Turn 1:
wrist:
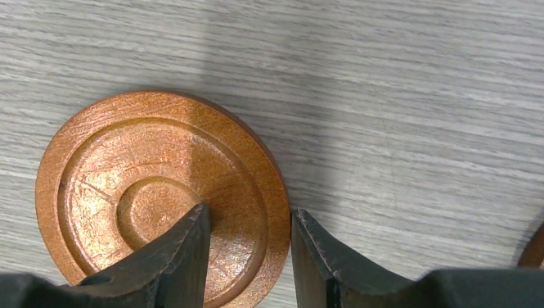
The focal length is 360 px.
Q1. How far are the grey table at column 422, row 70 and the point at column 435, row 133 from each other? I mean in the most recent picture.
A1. 2.5 centimetres

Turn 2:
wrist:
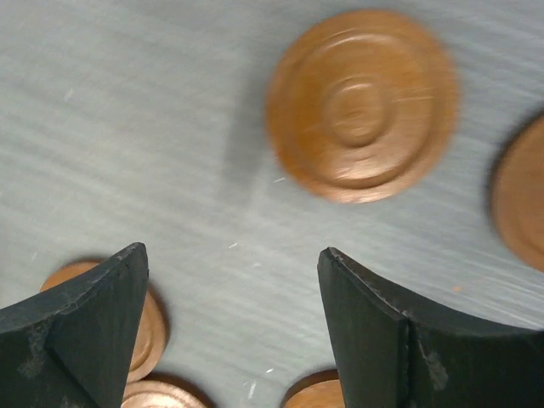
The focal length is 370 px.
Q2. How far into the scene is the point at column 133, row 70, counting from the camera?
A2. 23.2 centimetres

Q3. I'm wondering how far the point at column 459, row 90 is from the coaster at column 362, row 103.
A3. 5.7 centimetres

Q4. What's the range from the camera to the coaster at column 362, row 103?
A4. 21.9 centimetres

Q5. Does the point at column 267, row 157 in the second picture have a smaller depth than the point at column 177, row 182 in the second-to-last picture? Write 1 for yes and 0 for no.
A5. 0

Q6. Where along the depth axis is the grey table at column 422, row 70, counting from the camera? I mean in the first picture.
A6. 13.3 centimetres

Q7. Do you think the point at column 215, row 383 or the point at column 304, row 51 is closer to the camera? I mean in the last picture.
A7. The point at column 304, row 51

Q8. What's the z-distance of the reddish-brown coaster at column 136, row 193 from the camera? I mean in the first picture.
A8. 14.3 centimetres

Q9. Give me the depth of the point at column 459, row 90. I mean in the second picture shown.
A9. 22.3 centimetres

